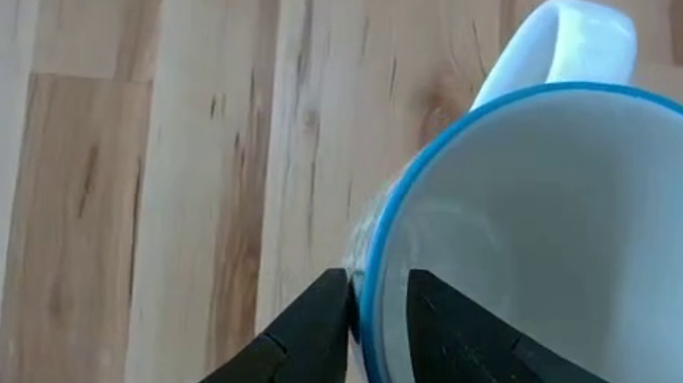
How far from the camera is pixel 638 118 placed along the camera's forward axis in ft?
0.325

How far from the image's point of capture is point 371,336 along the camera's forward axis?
87 mm

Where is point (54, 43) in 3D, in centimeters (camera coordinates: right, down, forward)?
(-10.5, -5.4, 18.6)

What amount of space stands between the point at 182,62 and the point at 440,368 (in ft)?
0.506

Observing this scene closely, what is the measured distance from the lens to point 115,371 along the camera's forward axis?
0.176 metres

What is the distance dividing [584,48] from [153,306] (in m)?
0.156

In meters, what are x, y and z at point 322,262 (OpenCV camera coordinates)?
(-0.007, 0.026, 0.189)

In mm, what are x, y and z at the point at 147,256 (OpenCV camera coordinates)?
(-70, 23, 182)

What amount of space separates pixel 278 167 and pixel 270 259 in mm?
34

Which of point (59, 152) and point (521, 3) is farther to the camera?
point (521, 3)

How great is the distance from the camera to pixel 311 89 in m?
0.196

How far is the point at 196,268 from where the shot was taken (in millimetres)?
184

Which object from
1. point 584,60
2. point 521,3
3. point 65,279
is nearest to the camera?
point 584,60

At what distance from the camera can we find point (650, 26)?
217 millimetres

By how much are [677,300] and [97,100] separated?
0.619ft

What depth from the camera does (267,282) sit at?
0.611 feet

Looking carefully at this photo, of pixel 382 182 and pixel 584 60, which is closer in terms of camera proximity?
pixel 584 60

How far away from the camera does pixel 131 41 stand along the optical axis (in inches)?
7.48

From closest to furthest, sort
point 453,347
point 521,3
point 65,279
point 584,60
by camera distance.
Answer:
point 453,347 → point 584,60 → point 65,279 → point 521,3

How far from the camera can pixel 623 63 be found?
4.30 inches

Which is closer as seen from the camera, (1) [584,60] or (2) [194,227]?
(1) [584,60]

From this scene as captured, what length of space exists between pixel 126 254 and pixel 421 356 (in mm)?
129

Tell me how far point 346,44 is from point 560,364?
0.158m
